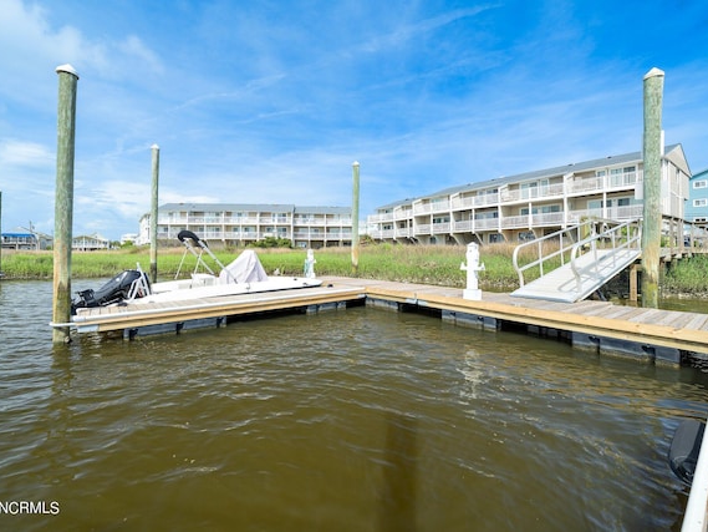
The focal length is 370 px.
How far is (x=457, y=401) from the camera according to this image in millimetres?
4443

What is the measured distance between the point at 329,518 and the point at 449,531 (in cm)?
81

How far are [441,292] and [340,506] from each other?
7712 mm

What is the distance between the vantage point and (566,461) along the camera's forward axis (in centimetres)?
323

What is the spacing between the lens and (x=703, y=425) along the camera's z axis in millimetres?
3601

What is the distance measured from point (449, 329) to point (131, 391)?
6263mm

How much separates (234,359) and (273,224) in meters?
49.6

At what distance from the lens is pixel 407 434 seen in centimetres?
369

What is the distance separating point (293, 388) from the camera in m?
4.84

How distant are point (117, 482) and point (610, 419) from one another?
15.6 feet

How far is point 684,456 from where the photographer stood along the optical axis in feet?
9.93

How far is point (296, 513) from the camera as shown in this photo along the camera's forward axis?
257cm

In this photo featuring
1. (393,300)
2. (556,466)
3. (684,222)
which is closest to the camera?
(556,466)

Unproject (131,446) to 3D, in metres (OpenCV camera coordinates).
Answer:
(-2.06, 1.67, 3.36)

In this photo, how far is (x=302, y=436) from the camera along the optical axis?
3.61m

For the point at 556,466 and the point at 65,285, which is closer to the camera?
the point at 556,466

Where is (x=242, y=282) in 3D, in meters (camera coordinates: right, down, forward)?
(-2.98, 0.43, 9.72)

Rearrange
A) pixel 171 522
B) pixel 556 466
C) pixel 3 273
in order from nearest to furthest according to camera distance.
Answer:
pixel 171 522, pixel 556 466, pixel 3 273

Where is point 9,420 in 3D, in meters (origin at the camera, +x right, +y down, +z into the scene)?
(-3.61, 1.61, 3.77)

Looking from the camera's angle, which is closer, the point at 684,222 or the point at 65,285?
the point at 65,285

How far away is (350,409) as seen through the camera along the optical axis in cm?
423

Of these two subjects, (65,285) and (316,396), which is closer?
(316,396)

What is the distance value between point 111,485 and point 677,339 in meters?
7.01
